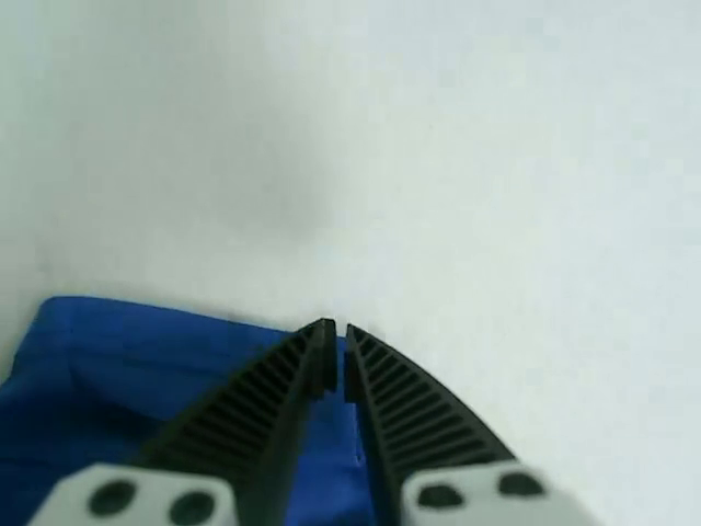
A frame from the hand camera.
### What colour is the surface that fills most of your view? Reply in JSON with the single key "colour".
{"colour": "white"}

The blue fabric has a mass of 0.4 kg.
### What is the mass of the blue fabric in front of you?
The blue fabric has a mass of 0.4 kg.

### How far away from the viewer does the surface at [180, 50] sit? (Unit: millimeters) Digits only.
148

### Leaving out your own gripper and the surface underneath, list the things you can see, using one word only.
Cloth

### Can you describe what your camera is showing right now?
My gripper's two dark, ridged fingers are over a piece of blue fabric lying on a plain pale surface.

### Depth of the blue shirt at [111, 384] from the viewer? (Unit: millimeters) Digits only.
146

